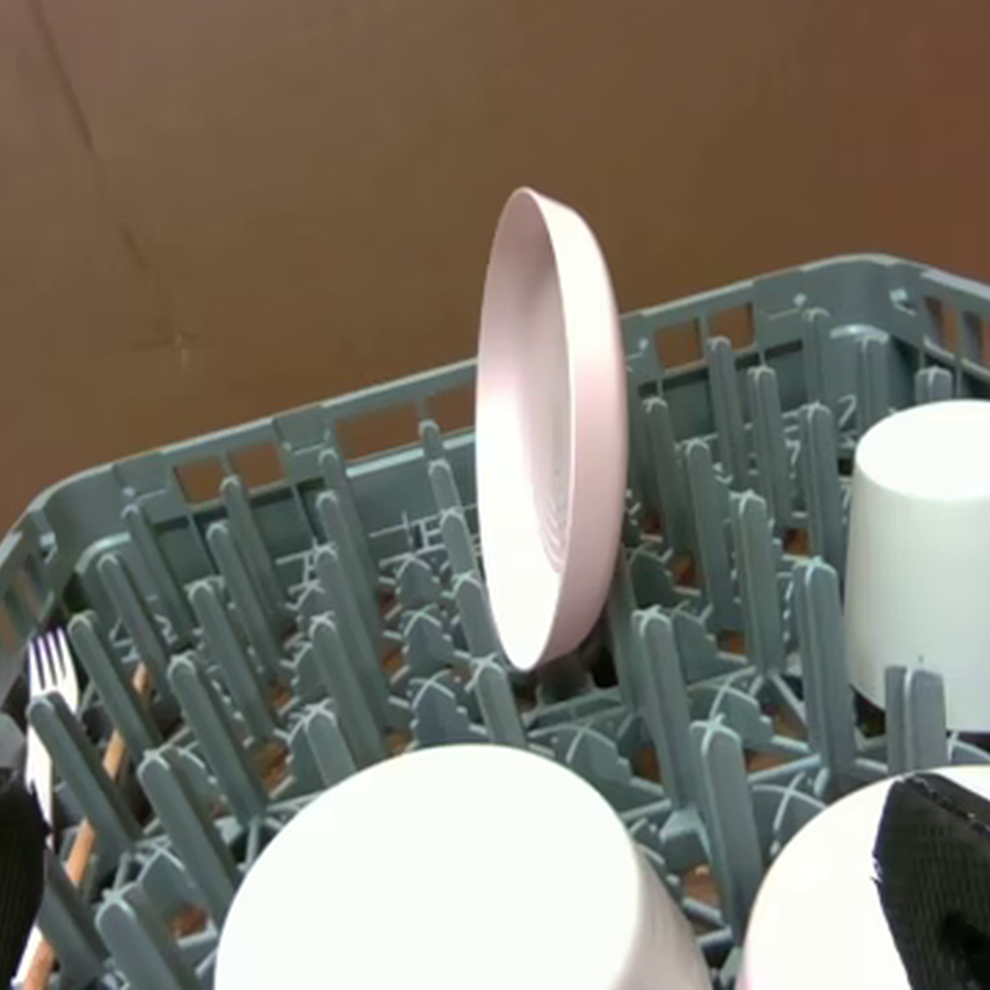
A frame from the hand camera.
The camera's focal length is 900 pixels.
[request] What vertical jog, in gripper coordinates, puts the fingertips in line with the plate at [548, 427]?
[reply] 6.5 cm down.
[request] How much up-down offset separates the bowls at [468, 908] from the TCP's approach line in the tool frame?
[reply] 8.1 cm down.
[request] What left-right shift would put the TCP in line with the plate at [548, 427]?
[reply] 3.6 cm right.
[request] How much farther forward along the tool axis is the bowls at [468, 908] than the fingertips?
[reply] 5.8 cm.
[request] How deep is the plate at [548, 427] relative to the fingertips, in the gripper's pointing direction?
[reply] 29.3 cm.
